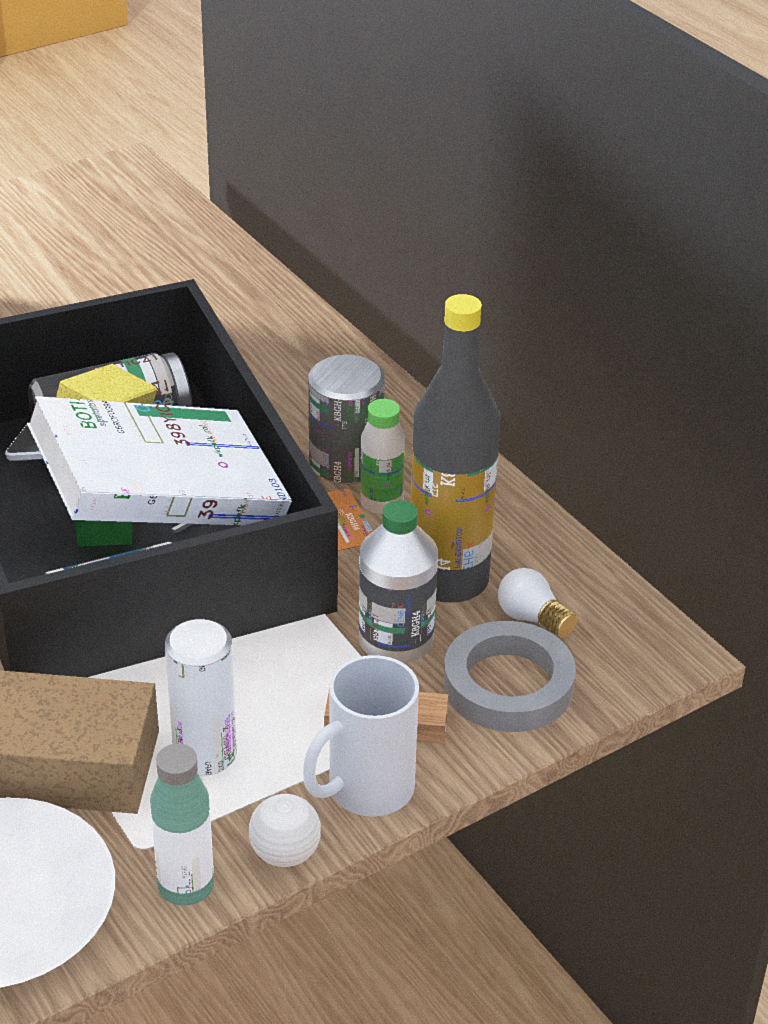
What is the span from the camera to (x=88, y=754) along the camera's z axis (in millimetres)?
1493

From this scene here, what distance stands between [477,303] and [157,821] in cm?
50.2

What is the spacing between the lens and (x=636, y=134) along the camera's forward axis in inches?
66.95

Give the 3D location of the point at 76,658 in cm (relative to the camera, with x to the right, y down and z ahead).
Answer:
(-26.6, 12.7, 162.5)

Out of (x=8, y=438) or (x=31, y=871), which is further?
(x=8, y=438)

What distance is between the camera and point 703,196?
1651 mm

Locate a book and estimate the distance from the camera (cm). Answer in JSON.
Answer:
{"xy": [155, 463], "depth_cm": 163.5}

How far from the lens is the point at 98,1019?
234.4 centimetres

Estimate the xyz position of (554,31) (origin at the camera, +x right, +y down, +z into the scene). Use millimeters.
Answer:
(159, -447, 1751)

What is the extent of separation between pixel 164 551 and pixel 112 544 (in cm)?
19.7

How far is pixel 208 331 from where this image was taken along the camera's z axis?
187.5cm

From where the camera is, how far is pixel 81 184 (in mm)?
2305

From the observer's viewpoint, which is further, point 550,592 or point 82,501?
point 550,592

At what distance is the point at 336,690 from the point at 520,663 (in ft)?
0.76

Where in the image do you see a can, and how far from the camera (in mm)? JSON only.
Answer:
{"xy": [202, 692], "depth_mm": 1490}

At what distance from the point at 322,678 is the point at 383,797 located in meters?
0.17

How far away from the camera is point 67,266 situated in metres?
2.16

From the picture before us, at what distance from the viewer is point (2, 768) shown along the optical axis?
150.3 cm
